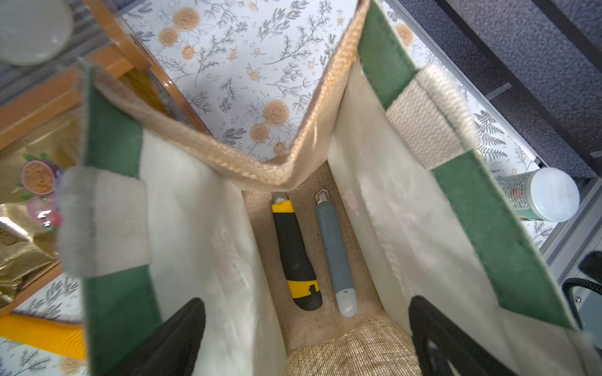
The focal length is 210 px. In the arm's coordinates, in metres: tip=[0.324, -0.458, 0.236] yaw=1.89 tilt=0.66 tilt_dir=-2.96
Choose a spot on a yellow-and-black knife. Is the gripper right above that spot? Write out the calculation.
Yellow-and-black knife: pixel (296, 256)
Where the gripper would land: (288, 254)
Gap right in the image ≈ 0.011 m
Gap up in the image ≈ -0.003 m
Image right, in the arm's axes = (cos(yaw), sin(yaw)) = (cos(1.89), sin(1.89)) = (-0.314, 0.949)
Image up, in the arm's axes = (-sin(yaw), cos(yaw)) = (-0.949, -0.314)
Move = gap right · image right + gap up · image up = 0.011 · (-0.314, 0.949) + (-0.003) · (-0.949, -0.314) = (-0.001, 0.011) m
Target = tip + move = (0.324, -0.458) + (-0.001, 0.011) = (0.323, -0.447) m
Length of the move = √((-0.001)² + 0.011²) = 0.011 m
Lined up (within 0.02 m)? 0.011 < 0.02, so yes
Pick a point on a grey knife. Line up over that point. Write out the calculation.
Grey knife: pixel (335, 256)
Where the gripper would land: (288, 254)
Gap right in the image ≈ 0.066 m
Gap up in the image ≈ -0.004 m
Image right, in the arm's axes = (cos(yaw), sin(yaw)) = (cos(1.89), sin(1.89)) = (-0.314, 0.949)
Image up, in the arm's axes = (-sin(yaw), cos(yaw)) = (-0.949, -0.314)
Move = gap right · image right + gap up · image up = 0.066 · (-0.314, 0.949) + (-0.004) · (-0.949, -0.314) = (-0.017, 0.064) m
Target = tip + move = (0.324, -0.458) + (-0.017, 0.064) = (0.307, -0.394) m
Length of the move = √((-0.017)² + 0.064²) = 0.066 m
Already lined up (within 0.02 m)? 0.066 ≥ 0.02, so no
